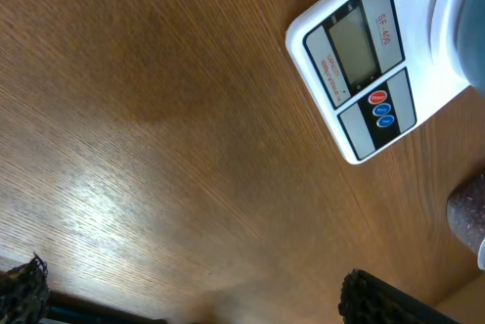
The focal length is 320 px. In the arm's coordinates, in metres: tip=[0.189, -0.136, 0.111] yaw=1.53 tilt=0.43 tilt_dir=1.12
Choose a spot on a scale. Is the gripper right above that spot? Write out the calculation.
Scale: pixel (372, 42)
Going straight down, the gripper lands at: (118, 114)
Gap right in the picture ≈ 0.160 m
Gap up in the picture ≈ 0.035 m
Picture right, in the arm's axes = (cos(yaw), sin(yaw)) = (cos(1.53), sin(1.53)) = (0.041, 0.999)
Picture up, in the arm's axes = (-sin(yaw), cos(yaw)) = (-0.999, 0.041)
Move = gap right × picture right + gap up × picture up = 0.160 × (0.041, 0.999) + 0.035 × (-0.999, 0.041) = (-0.028, 0.161) m
New position = tip + move = (0.189, -0.136) + (-0.028, 0.161) = (0.161, 0.025) m
Distance to move = √((-0.028)² + 0.161²) = 0.163 m
Lined up (within 0.02 m)? 0.163 ≥ 0.02, so no
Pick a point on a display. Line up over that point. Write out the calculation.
Display: pixel (348, 32)
Going straight down, the gripper lands at: (118, 114)
Gap right in the picture ≈ 0.140 m
Gap up in the picture ≈ 0.041 m
Picture right, in the arm's axes = (cos(yaw), sin(yaw)) = (cos(1.53), sin(1.53)) = (0.041, 0.999)
Picture up, in the arm's axes = (-sin(yaw), cos(yaw)) = (-0.999, 0.041)
Move = gap right × picture right + gap up × picture up = 0.140 × (0.041, 0.999) + 0.041 × (-0.999, 0.041) = (-0.035, 0.142) m
New position = tip + move = (0.189, -0.136) + (-0.035, 0.142) = (0.154, 0.006) m
Distance to move = √((-0.035)² + 0.142²) = 0.146 m
Lined up to begin with (within 0.02 m)? 0.146 ≥ 0.02, so no
